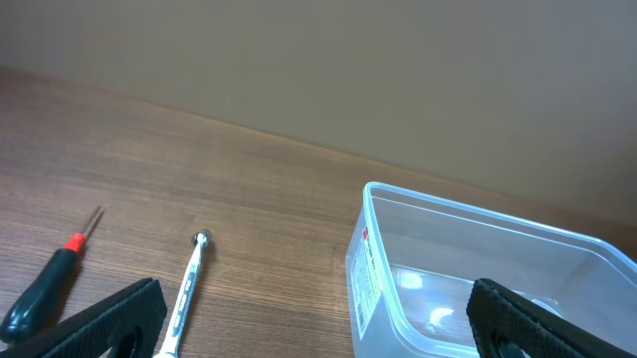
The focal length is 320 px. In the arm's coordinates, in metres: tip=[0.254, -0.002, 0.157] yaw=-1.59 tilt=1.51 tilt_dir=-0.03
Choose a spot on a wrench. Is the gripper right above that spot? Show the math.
Wrench: at (189, 283)
Where the gripper would land: below the image
Error right in the image ~ -0.066 m
Error up in the image ~ 0.124 m
Image right, in the arm's axes = (cos(yaw), sin(yaw)) = (cos(-1.59), sin(-1.59)) = (-0.019, -1.000)
Image up, in the arm's axes = (-sin(yaw), cos(yaw)) = (1.000, -0.019)
Move = error right * image right + error up * image up = -0.066 * (-0.019, -1.000) + 0.124 * (1.000, -0.019) = (0.125, 0.064) m
Goal = tip + move = (0.254, -0.002) + (0.125, 0.064) = (0.379, 0.062) m
Length of the move = sqrt(0.125**2 + 0.064**2) = 0.140 m
Lined up (within 0.02 m)? 0.140 >= 0.02, so no
